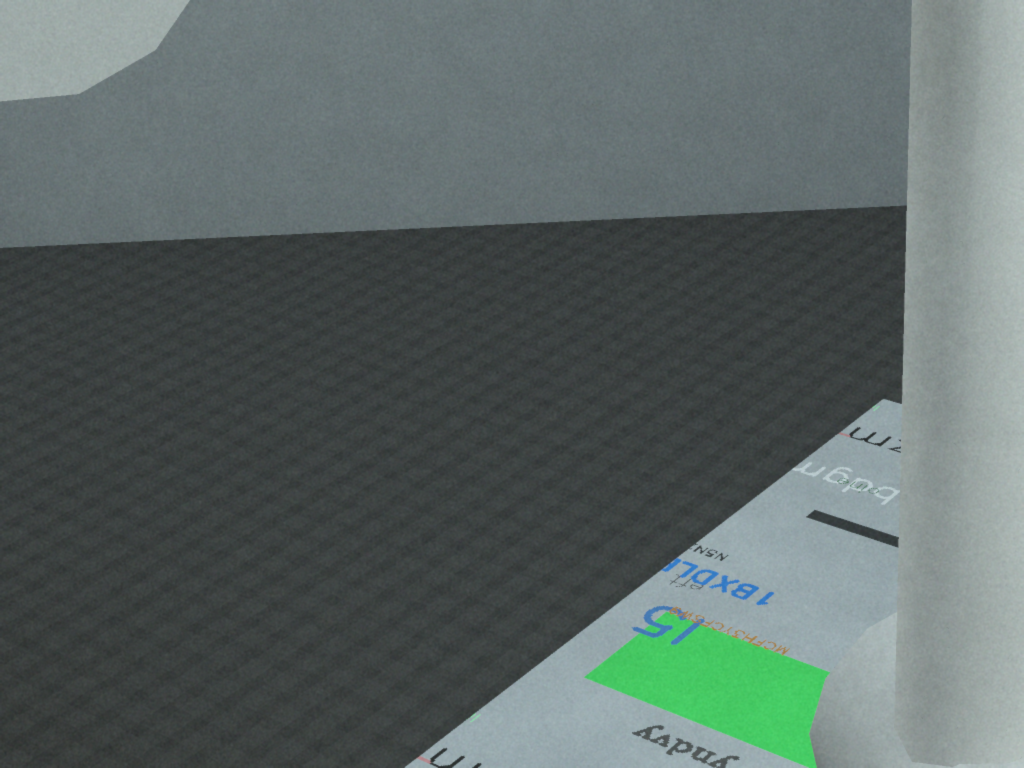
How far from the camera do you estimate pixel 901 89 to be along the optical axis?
130.70 inches

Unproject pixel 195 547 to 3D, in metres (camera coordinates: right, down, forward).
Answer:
(-0.358, 0.185, 2.576)

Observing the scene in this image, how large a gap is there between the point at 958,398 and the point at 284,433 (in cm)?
232.4

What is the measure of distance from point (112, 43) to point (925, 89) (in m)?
0.18

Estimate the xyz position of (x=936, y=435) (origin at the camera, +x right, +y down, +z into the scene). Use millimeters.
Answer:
(99, 12, 534)

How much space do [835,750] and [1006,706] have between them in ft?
0.25

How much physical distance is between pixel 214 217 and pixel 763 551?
240.6cm

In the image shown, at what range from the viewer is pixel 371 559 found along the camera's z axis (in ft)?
8.34

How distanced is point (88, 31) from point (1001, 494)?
231 mm

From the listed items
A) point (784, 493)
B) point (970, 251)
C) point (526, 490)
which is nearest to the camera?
point (970, 251)

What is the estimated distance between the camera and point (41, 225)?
131.92 inches

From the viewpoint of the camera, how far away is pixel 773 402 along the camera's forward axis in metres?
2.85

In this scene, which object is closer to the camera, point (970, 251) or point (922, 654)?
point (970, 251)

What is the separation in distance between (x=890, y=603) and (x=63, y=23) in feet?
2.02

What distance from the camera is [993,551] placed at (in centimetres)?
53.6

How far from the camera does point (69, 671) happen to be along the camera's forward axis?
7.743ft

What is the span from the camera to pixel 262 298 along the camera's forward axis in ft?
10.42

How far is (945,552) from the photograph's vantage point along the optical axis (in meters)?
0.55

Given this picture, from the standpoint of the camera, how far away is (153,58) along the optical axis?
3.24m

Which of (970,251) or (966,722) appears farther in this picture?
(966,722)

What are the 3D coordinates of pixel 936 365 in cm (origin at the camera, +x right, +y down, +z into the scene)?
(9.8, -0.4, 52.6)

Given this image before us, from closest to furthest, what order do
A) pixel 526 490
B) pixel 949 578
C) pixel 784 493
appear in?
pixel 949 578 < pixel 784 493 < pixel 526 490
